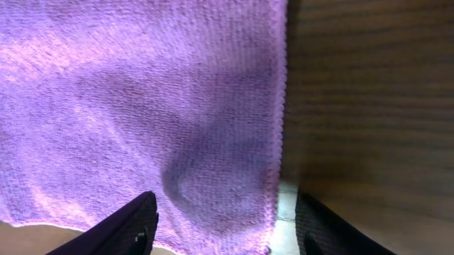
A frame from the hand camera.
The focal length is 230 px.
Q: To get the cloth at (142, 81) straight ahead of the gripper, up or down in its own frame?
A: Move up.
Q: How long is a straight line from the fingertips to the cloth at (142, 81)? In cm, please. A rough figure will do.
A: 7cm from the fingertips.
